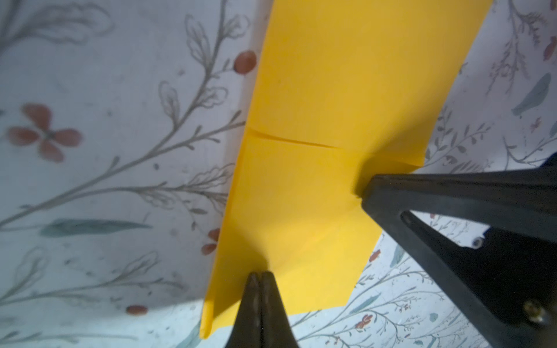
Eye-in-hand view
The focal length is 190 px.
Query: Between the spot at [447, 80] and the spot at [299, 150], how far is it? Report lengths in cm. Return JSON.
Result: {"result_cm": 8.1}
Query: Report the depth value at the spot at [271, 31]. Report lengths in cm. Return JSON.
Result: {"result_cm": 6.1}
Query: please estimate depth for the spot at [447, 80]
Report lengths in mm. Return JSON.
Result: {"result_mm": 92}
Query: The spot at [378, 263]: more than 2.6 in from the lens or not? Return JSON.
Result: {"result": true}
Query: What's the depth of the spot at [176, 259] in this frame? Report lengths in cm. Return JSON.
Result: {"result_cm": 7.8}
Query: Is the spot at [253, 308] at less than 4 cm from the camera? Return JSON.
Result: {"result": false}
